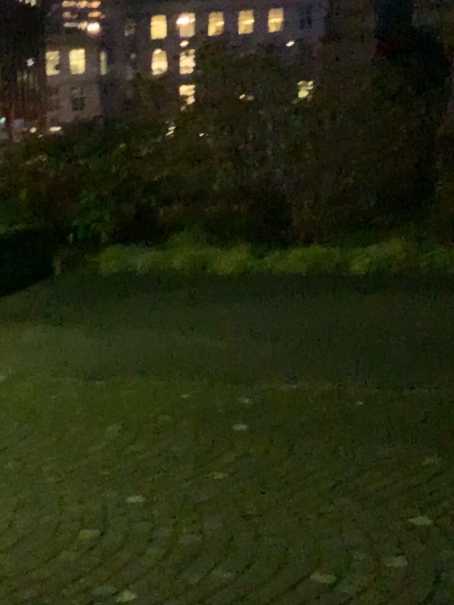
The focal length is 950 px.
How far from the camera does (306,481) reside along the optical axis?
441cm

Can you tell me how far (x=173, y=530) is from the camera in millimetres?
3858

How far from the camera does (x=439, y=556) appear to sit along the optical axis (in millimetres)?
3598

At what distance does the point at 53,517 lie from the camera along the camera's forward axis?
4.00m

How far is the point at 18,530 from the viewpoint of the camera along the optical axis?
3.87 meters

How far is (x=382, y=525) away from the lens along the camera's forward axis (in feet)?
12.8

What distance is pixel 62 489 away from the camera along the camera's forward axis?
14.2 ft

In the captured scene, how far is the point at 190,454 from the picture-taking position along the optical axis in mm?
4781
